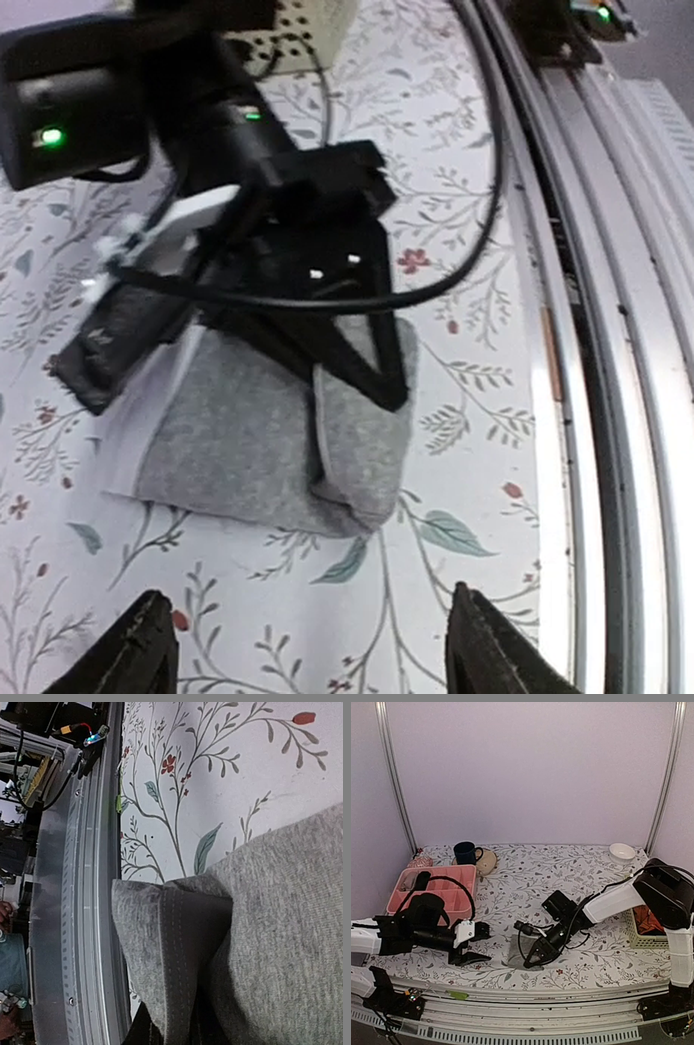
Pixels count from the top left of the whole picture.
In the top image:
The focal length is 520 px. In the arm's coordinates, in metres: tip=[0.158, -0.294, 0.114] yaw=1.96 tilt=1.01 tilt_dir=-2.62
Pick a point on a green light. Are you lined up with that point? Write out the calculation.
Green light: at (50, 137)
Going straight down, the gripper lands at: (369, 629)
Error right in the picture ≈ -0.100 m
Error up in the picture ≈ 0.159 m
Picture right, in the arm's axes = (cos(yaw), sin(yaw)) = (cos(1.96), sin(1.96)) = (-0.379, 0.925)
Picture up, in the arm's axes = (-sin(yaw), cos(yaw)) = (-0.925, -0.379)
Move = error right × picture right + error up × picture up = -0.100 × (-0.379, 0.925) + 0.159 × (-0.925, -0.379) = (-0.109, -0.153) m
Target = tip + move = (0.158, -0.294) + (-0.109, -0.153) = (0.049, -0.447) m
Distance to move = √((-0.109)² + (-0.153)²) = 0.188 m
Lined up (within 0.02 m)? 0.188 ≥ 0.02, so no
